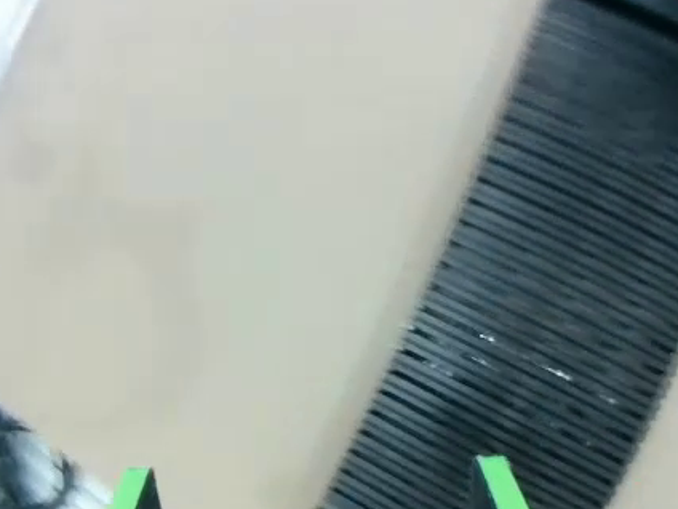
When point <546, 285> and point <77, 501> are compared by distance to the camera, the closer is point <546, 285>.
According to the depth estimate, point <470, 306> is 37.5cm from the camera.
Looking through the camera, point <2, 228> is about 53.4cm away.
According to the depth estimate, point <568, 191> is 36.6cm from the camera.
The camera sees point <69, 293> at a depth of 49.6cm.
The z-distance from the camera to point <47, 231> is 51.4cm.
